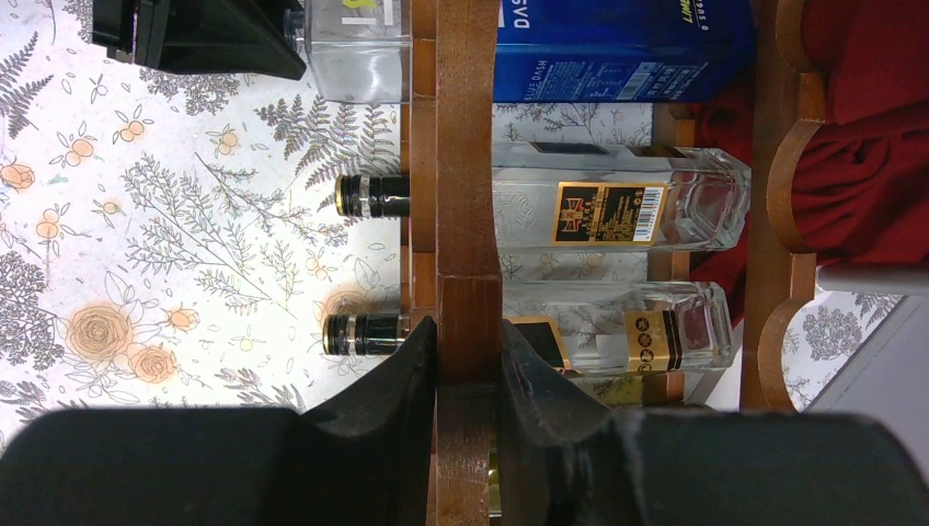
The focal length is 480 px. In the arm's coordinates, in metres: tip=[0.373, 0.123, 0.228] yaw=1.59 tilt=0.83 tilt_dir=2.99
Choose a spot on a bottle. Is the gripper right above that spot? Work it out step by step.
Bottle: at (585, 196)
Going straight down, the gripper lands at: (466, 326)
Offset right in the picture ≈ 0.102 m
Offset up in the picture ≈ 0.053 m
Picture right, in the arm's axes = (cos(yaw), sin(yaw)) = (cos(1.59), sin(1.59)) = (-0.019, 1.000)
Picture up, in the arm's axes = (-sin(yaw), cos(yaw)) = (-1.000, -0.019)
Move = offset right × picture right + offset up × picture up = 0.102 × (-0.019, 1.000) + 0.053 × (-1.000, -0.019) = (-0.055, 0.101) m
Target = tip + move = (0.373, 0.123) + (-0.055, 0.101) = (0.318, 0.224) m
Distance to move = √((-0.055)² + 0.101²) = 0.115 m
Lined up (within 0.02 m)? 0.115 ≥ 0.02, so no
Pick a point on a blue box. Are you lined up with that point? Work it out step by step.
Blue box: at (585, 49)
Going straight down, the gripper lands at: (466, 326)
Offset right in the picture ≈ 0.099 m
Offset up in the picture ≈ 0.142 m
Picture right, in the arm's axes = (cos(yaw), sin(yaw)) = (cos(1.59), sin(1.59)) = (-0.019, 1.000)
Picture up, in the arm's axes = (-sin(yaw), cos(yaw)) = (-1.000, -0.019)
Move = offset right × picture right + offset up × picture up = 0.099 × (-0.019, 1.000) + 0.142 × (-1.000, -0.019) = (-0.144, 0.096) m
Target = tip + move = (0.373, 0.123) + (-0.144, 0.096) = (0.229, 0.219) m
Distance to move = √((-0.144)² + 0.096²) = 0.173 m
Lined up (within 0.02 m)? 0.173 ≥ 0.02, so no
